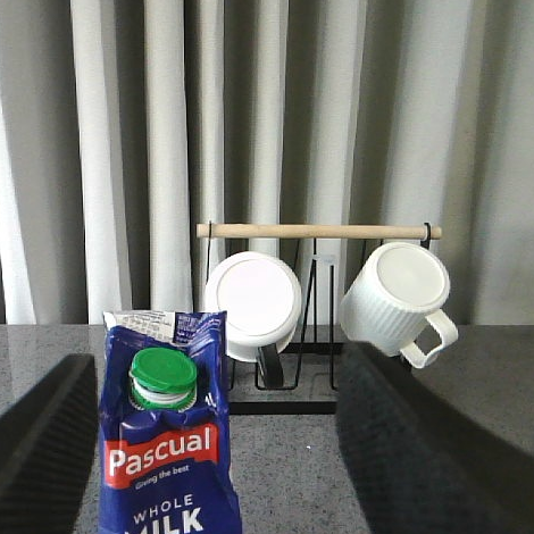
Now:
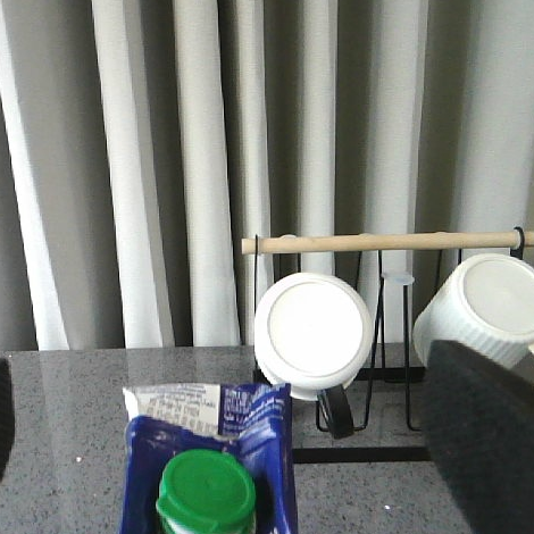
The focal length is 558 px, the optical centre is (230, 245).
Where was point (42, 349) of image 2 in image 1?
[10, 322]
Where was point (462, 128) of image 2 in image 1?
[391, 140]
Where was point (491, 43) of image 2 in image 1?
[415, 69]
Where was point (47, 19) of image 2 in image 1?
[30, 23]
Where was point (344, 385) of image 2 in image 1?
[278, 347]
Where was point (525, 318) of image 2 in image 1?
[424, 294]
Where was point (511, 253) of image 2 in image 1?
[421, 244]
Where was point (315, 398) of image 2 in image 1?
[254, 359]
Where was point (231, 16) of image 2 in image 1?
[195, 31]
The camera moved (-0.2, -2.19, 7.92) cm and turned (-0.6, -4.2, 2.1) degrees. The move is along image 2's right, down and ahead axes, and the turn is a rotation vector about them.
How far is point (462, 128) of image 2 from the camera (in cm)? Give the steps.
In image 1: (391, 140)
Lens distortion: small
Without the rotation = (391, 140) rotated by (0.6, 4.2, -2.1) degrees = (433, 125)
Shift in x = 433 - 462 = -29 px
Pixels from centre = 433 - 230 = 203 px
Depth = (focal length × move right - pixels from centre × move ahead) / shift = (558 × (-0.2) - 203 × 7.92) / (-29) = (-111.6 - 1607.76) / (-29) = -1719.36 / (-29) = 59.3 cm
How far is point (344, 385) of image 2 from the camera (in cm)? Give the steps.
In image 1: (278, 347)
Lens distortion: small
Without the rotation = (278, 347) rotated by (0.6, 4.2, -2.1) degrees = (323, 339)
Shift in y = 339 - 385 = -46 px
Pixels from centre = 339 - 245 = 94 px
Depth = (focal length × move down - pixels from centre × move ahead) / shift = (558 × (-2.19) - 94 × 7.92) / (-46) = (-1222.02 - 744.48) / (-46) = -1966.5 / (-46) = 42.8 cm
